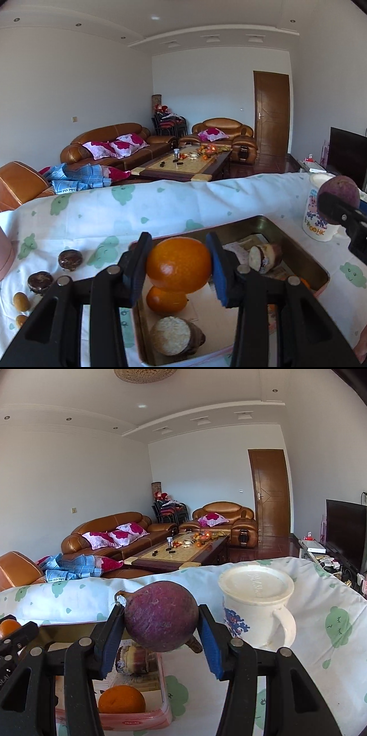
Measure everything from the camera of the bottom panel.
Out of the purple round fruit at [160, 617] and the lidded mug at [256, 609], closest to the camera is the purple round fruit.
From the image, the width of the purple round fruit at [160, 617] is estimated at 46 mm.
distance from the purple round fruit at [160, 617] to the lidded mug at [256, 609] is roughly 121 mm
